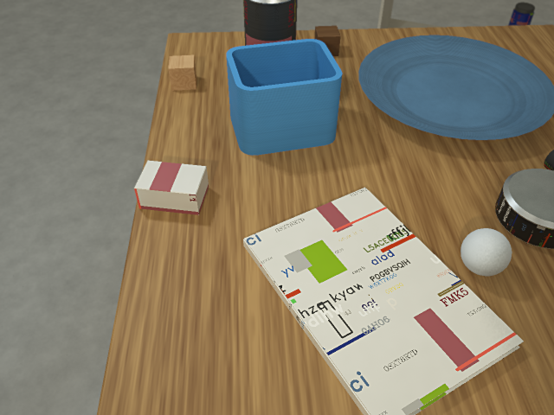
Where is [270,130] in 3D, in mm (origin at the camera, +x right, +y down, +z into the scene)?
(-7, -85, 584)

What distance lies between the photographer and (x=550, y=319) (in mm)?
450

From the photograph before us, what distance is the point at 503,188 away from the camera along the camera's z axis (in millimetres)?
520

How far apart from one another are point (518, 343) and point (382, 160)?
0.822 ft

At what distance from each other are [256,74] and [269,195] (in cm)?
16.6

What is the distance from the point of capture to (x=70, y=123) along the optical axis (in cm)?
169.6

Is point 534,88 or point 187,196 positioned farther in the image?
point 534,88

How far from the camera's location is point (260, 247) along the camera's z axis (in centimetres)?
49.2

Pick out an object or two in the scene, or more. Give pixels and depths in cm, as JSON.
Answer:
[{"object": "block", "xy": [329, 38], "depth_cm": 74.2}, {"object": "bin", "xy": [285, 104], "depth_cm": 56.3}]

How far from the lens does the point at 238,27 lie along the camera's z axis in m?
2.168

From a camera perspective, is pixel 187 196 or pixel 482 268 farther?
pixel 187 196

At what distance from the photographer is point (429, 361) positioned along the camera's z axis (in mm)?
410

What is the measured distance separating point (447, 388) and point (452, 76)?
0.463 meters

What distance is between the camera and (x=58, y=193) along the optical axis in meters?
1.465

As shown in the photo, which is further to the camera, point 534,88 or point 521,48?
point 521,48

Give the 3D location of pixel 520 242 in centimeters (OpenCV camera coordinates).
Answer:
(23.6, 3.4, 51.2)

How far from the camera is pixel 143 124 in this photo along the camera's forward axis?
5.559 feet

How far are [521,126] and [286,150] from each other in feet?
0.900
